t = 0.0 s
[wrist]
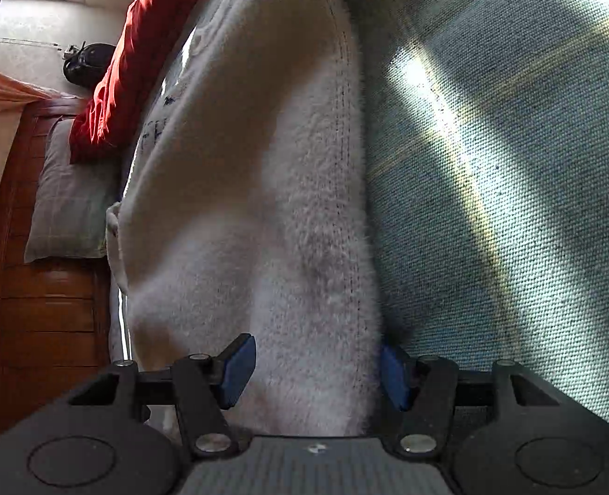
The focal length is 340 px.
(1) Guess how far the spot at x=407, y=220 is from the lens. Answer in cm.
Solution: 13.9 centimeters
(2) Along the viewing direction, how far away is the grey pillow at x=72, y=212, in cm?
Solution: 104.7 centimeters
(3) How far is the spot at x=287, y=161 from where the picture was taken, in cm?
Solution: 16.7 centimeters
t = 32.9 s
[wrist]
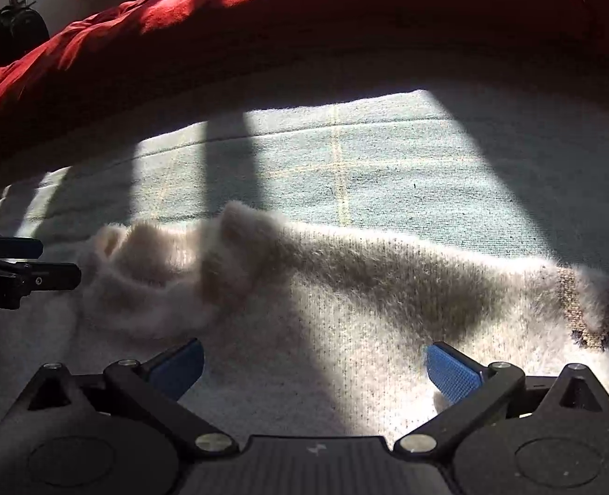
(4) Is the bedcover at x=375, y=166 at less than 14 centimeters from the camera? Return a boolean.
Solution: false
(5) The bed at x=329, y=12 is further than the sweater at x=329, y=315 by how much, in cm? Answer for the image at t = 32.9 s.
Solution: 19.5 centimeters
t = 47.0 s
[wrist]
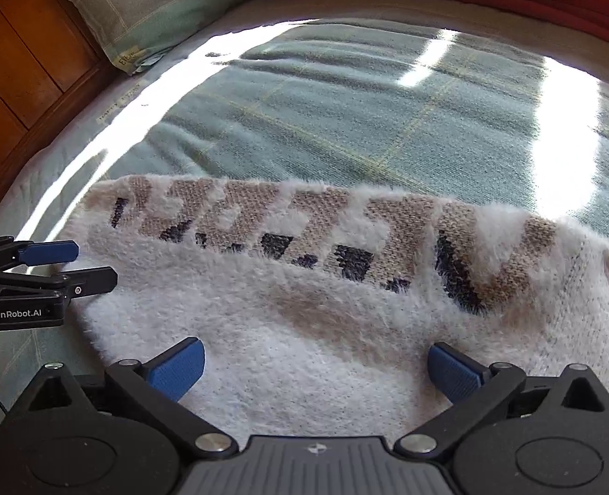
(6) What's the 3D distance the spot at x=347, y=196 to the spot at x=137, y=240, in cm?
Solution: 16.1 centimeters
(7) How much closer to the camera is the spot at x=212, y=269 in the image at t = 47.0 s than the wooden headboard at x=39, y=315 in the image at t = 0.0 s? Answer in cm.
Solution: 76.2 centimeters
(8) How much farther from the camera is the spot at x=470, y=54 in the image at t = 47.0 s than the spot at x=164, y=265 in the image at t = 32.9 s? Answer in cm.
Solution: 5.0 centimeters
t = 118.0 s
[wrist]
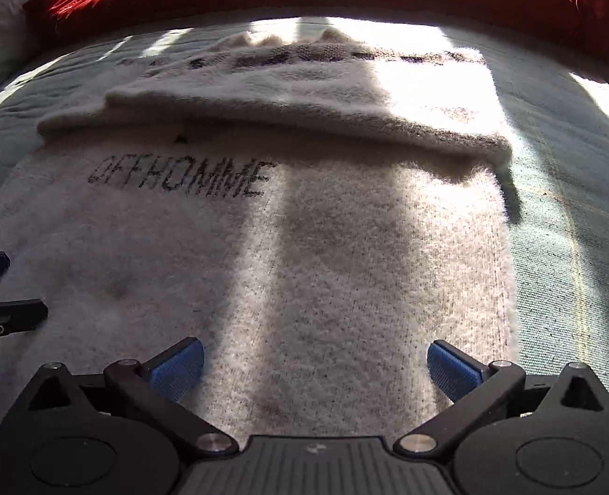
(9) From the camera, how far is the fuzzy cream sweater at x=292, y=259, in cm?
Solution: 17.8 centimeters
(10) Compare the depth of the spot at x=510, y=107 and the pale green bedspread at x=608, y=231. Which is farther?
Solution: the spot at x=510, y=107
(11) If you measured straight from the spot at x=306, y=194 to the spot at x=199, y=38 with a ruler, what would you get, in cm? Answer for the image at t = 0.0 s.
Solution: 41.9 centimeters
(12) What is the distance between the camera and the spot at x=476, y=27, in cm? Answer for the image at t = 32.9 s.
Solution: 37.1 centimeters
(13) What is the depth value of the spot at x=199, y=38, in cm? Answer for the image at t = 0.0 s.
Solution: 42.9 centimeters
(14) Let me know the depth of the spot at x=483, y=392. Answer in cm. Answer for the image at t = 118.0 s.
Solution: 7.0 centimeters
